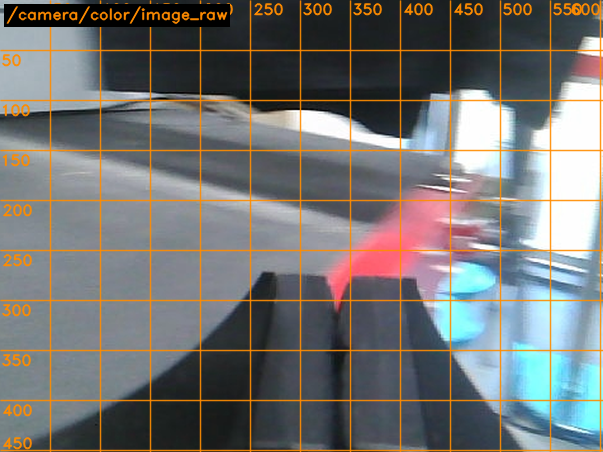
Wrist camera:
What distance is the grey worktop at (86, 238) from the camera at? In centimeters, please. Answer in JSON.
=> {"result_cm": 50.1}
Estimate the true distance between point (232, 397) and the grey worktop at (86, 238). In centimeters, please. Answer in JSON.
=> {"result_cm": 44.9}
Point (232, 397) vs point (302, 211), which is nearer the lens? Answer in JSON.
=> {"result": "point (232, 397)"}
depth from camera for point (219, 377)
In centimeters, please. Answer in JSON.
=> {"result_cm": 8.6}
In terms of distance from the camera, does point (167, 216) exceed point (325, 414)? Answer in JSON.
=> {"result": true}
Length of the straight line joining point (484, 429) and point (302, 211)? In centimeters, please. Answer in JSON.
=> {"result_cm": 52.1}
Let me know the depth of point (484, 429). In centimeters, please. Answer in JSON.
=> {"result_cm": 7.9}
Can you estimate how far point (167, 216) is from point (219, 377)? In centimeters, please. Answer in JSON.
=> {"result_cm": 50.3}
